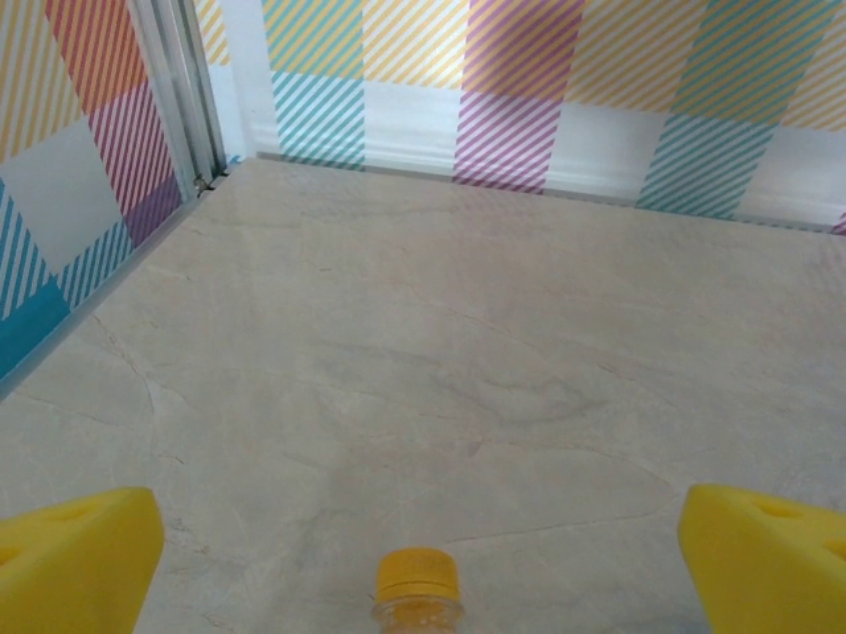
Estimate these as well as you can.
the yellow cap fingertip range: 10.2 cm
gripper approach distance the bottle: 4.8 cm
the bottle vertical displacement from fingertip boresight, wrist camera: 9.0 cm down
